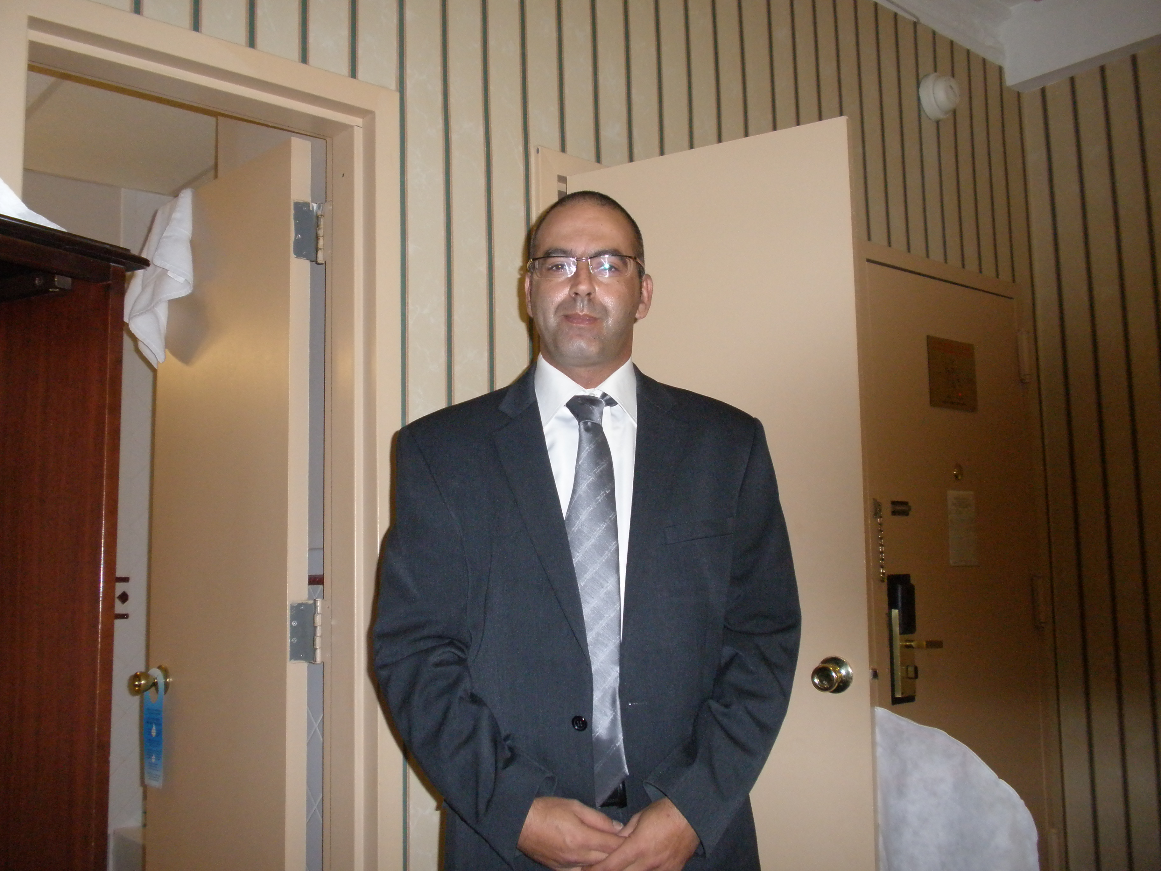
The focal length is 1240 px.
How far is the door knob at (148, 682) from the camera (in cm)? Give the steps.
Edge pixels: (127, 681), (170, 678)
True size ≈ 9.2 cm
Size in pixels = √((170 - 127)² + (681 - 678)²) = 43 px
Depth = focal length × true size / size in pixels = 1240 × 9.2 / 43 = 265.3 cm
